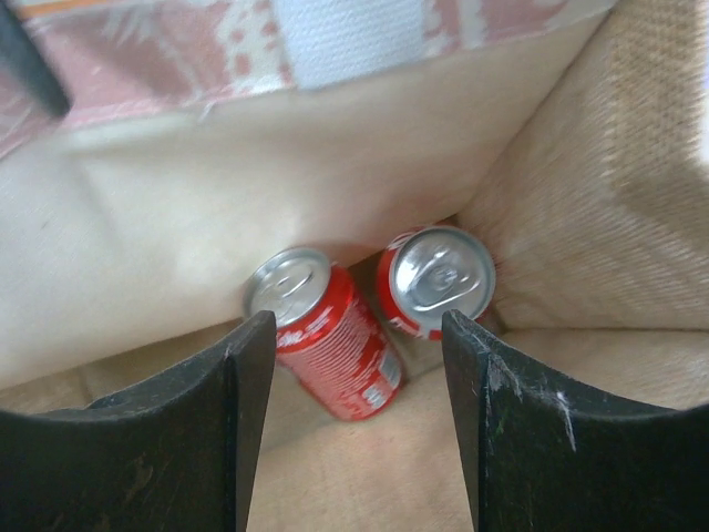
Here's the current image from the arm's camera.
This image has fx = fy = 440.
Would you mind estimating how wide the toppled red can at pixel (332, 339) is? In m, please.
0.056
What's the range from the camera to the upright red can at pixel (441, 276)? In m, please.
0.224
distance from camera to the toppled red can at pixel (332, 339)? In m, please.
0.227
